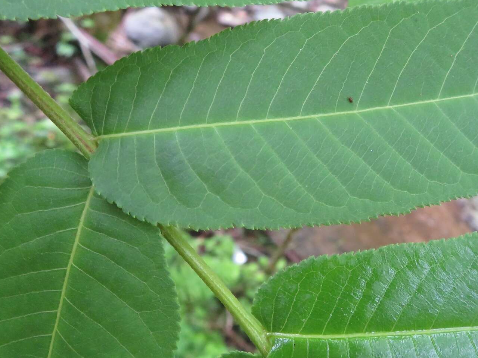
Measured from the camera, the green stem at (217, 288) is 12.1 cm away.
